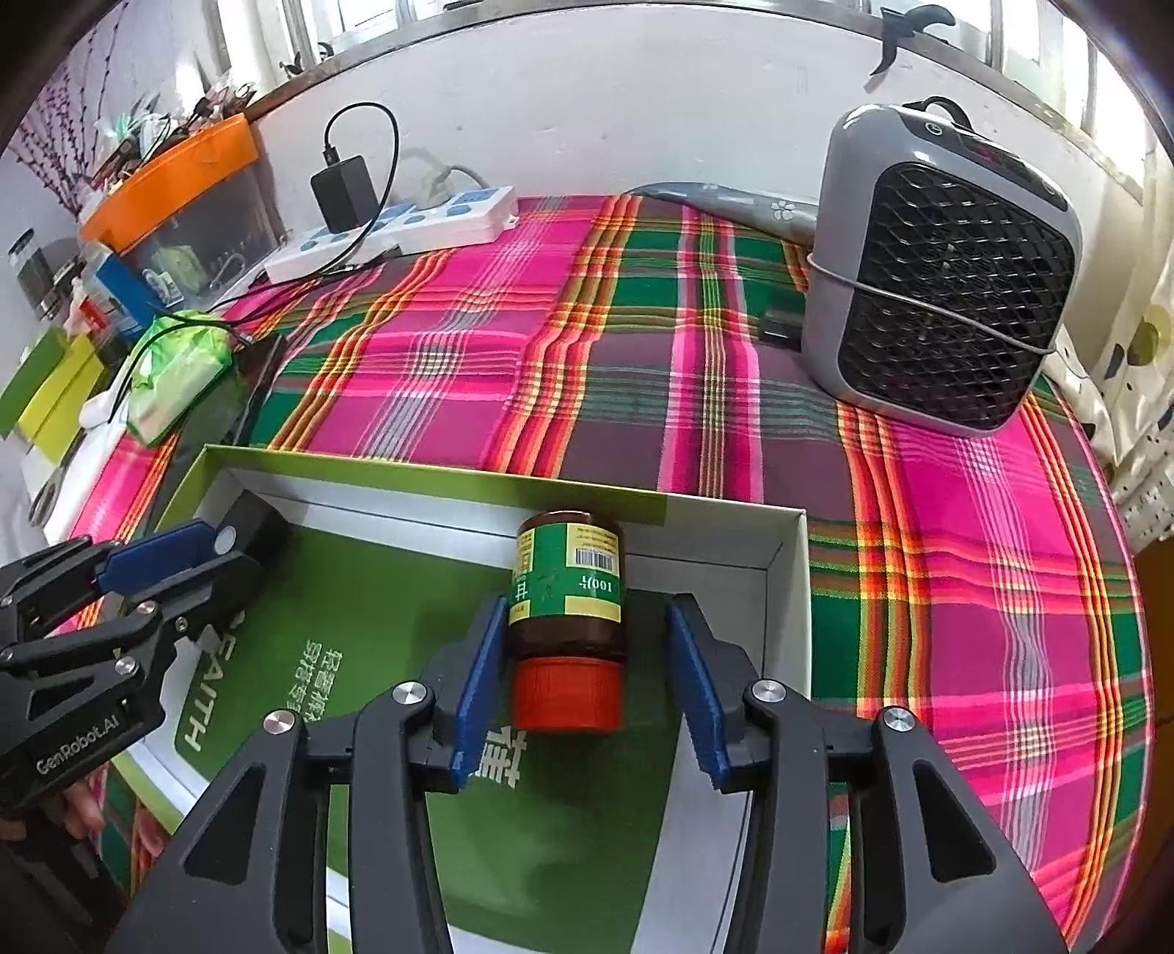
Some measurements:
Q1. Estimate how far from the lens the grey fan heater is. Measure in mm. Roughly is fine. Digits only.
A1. 106

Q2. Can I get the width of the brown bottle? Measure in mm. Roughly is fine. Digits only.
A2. 28

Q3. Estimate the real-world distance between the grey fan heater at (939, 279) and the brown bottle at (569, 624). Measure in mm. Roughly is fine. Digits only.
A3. 164

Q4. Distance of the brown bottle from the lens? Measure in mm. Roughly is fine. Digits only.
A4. 102

